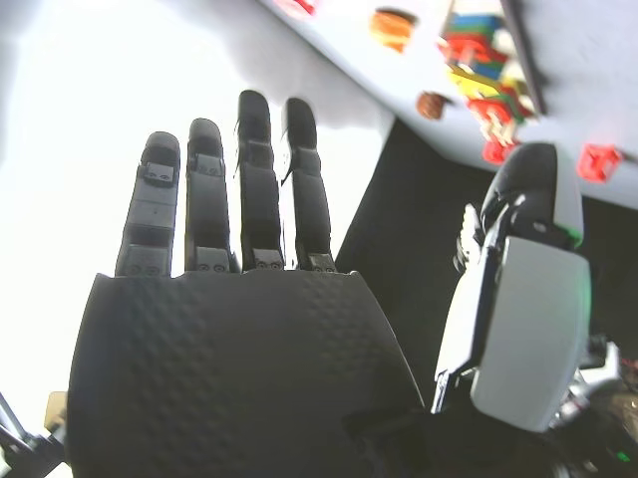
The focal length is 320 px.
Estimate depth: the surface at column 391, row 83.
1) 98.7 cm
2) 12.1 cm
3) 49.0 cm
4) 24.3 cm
3) 49.0 cm
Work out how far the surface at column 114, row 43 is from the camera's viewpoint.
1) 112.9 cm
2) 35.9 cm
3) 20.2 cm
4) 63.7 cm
2) 35.9 cm
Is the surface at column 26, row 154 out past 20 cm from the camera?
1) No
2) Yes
2) Yes
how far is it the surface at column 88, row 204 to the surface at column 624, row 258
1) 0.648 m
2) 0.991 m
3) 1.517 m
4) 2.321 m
2) 0.991 m
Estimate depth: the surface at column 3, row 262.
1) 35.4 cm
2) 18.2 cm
1) 35.4 cm
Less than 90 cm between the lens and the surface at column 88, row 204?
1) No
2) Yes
2) Yes
